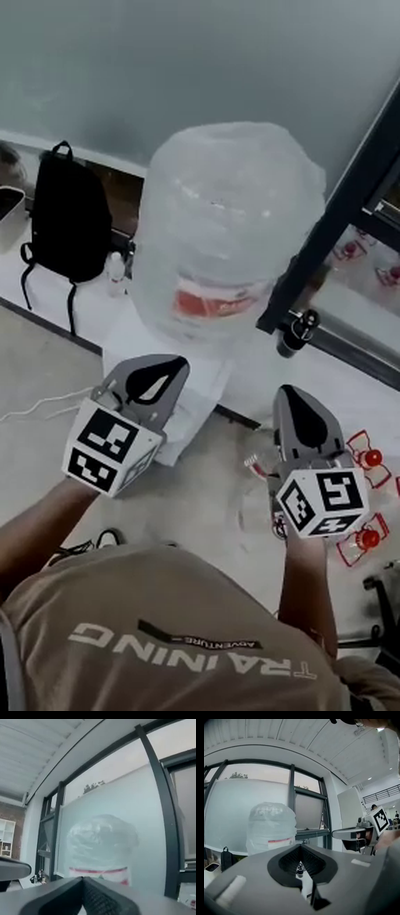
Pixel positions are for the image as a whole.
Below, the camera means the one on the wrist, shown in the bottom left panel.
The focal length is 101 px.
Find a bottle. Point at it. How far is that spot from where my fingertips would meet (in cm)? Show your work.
Where the fingertips would meet: pixel (80, 874), depth ≈ 10.7 cm
Bottle: pixel (100, 846), depth ≈ 29.3 cm
Forward = object depth - fingertip depth = 29.3 - 10.7 = 18.6 cm
Right of the fingertips ≈ 4.9 cm
Down from the fingertips ≈ 0.2 cm
Total distance = √(forward² + right² + down²) = √(18.6² + 4.9² + 0.2²) = 19.2 cm
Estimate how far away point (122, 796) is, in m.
0.965
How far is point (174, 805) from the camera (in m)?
0.566
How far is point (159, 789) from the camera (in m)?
0.648
